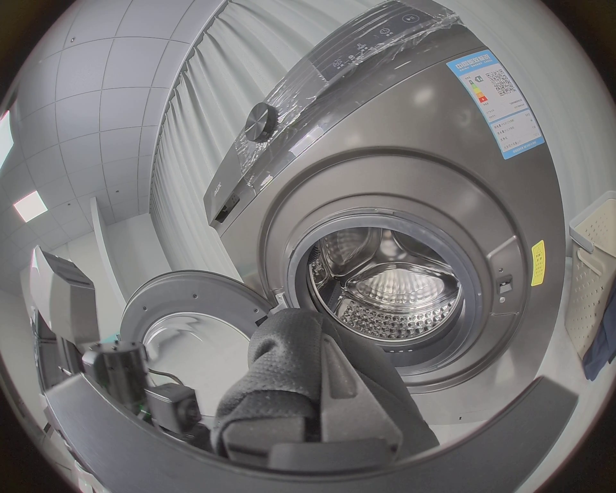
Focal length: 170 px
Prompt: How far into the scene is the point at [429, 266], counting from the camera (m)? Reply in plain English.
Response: In this image, the depth of the point at [429, 266] is roughly 0.429 m.

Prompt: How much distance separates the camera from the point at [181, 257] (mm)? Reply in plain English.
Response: From the lens, the point at [181, 257] is about 2349 mm away.

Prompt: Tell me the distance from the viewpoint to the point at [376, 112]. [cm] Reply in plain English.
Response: The estimated depth of the point at [376, 112] from the camera is 14.0 cm.

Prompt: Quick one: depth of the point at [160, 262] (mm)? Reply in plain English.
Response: The estimated depth of the point at [160, 262] from the camera is 2978 mm.

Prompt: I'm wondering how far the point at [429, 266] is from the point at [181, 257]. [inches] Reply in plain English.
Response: Measured in 3D, the distance from the point at [181, 257] to the point at [429, 266] is 123.2 in.

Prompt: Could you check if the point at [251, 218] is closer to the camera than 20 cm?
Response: no

